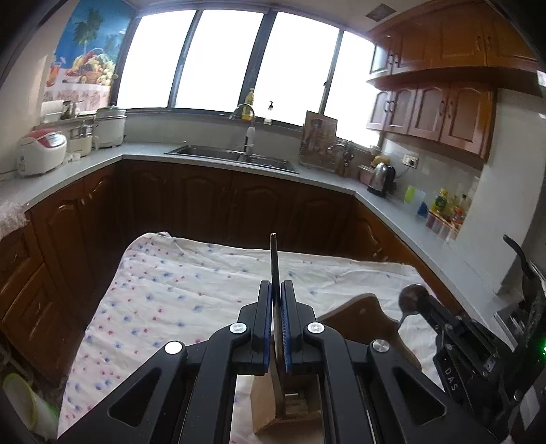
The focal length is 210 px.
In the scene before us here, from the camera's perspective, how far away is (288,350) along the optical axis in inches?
2.79

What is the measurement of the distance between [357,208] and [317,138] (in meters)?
0.605

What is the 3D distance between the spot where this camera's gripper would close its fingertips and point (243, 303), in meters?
0.236

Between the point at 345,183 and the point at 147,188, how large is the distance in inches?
48.72

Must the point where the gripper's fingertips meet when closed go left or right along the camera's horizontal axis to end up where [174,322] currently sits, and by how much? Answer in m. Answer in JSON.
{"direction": "left", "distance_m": 0.156}

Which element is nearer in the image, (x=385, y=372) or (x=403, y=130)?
(x=385, y=372)

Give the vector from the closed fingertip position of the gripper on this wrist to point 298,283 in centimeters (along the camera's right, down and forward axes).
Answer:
(4.6, 6.8, 29.0)

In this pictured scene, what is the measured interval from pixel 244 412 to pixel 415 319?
410mm

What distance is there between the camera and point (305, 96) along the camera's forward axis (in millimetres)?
1529

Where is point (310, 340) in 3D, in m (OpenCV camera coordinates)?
(0.013, 0.041, 0.073)

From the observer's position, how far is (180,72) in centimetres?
127.4

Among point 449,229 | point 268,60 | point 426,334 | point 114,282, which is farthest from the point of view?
point 268,60

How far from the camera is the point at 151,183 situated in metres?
1.041

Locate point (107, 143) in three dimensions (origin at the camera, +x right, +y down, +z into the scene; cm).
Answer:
(-117.9, -63.1, 100.6)

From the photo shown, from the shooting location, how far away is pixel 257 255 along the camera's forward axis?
1.516 feet

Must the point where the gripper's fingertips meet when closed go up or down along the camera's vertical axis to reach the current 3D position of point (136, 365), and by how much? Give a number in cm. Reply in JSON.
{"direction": "down", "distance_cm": 13.9}

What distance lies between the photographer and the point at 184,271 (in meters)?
0.372

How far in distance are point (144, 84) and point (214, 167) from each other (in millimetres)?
1350

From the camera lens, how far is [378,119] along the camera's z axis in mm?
1369

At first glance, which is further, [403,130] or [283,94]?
[283,94]

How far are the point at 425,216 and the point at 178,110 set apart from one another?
6.602ft

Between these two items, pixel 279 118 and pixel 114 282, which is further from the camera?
pixel 279 118

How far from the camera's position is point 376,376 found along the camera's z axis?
0.052m

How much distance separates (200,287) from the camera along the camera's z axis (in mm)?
351

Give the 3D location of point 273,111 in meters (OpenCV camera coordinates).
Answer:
(-0.022, -1.031, 1.562)

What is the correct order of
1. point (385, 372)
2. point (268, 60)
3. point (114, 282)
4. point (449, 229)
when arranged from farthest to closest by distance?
point (268, 60)
point (449, 229)
point (114, 282)
point (385, 372)

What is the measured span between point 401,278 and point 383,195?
2.951 feet
